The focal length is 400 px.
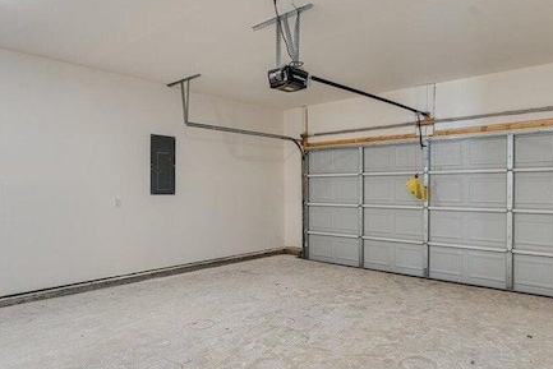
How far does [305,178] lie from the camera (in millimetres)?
7061

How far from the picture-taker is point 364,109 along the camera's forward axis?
6227 millimetres

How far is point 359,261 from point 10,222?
4.50 metres

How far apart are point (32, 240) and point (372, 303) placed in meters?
3.77

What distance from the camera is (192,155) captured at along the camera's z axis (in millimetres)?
6144

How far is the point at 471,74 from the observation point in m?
4.87

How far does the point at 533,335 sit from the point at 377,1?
3.00 metres

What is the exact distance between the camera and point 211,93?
20.8 ft

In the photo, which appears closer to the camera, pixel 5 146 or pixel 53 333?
pixel 53 333

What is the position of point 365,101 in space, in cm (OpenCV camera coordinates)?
(143, -131, 620)

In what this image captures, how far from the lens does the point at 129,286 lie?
17.0 ft

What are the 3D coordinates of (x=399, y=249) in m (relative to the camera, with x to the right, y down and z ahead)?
(1.84, 0.97, 5.68)

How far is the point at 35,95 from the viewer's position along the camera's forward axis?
475cm

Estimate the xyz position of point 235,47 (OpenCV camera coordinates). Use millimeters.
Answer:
(-401, -1409, 4245)

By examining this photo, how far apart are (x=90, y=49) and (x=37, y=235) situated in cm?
211

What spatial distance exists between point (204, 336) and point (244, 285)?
1.76 metres

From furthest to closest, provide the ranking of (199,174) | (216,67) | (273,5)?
1. (199,174)
2. (216,67)
3. (273,5)

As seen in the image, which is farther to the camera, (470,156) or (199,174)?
(199,174)

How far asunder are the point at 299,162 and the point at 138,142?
2798mm

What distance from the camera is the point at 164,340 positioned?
3297 millimetres

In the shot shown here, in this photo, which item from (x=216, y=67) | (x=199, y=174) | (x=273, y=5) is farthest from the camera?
(x=199, y=174)

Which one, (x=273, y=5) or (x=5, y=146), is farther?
(x=5, y=146)

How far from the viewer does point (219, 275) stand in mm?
5726
